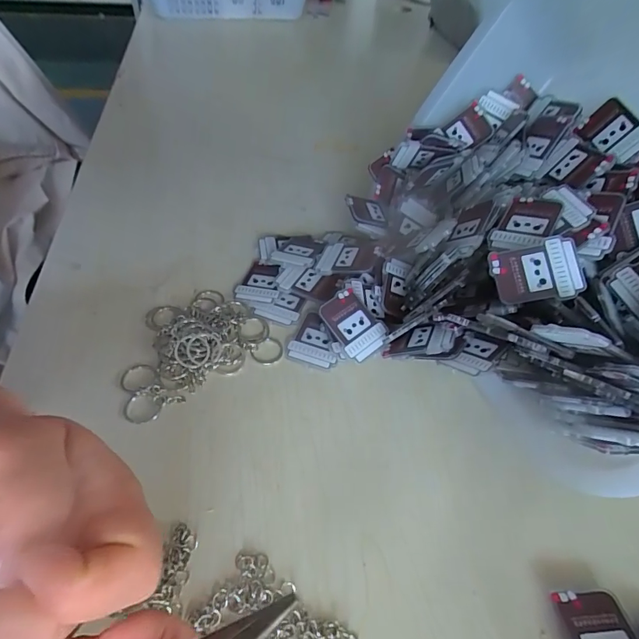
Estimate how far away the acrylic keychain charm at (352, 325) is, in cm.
32.5
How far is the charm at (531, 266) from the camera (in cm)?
28.1
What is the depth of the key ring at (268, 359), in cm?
32.8
